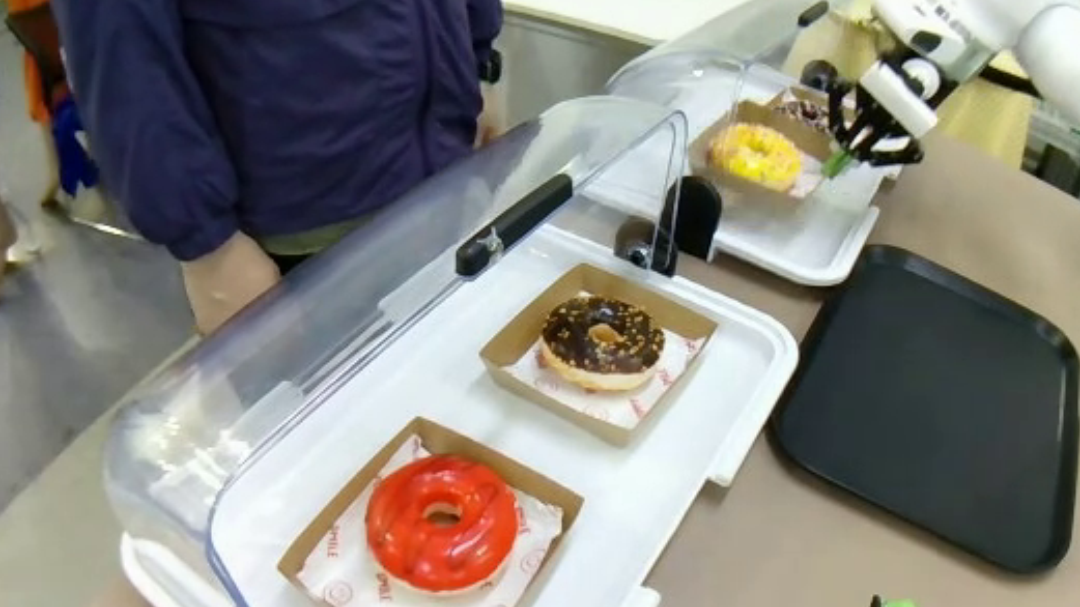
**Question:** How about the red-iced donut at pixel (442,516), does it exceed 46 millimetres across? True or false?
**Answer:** true

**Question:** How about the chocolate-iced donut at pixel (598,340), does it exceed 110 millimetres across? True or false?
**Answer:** false

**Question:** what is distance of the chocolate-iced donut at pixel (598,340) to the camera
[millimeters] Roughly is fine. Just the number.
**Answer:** 560

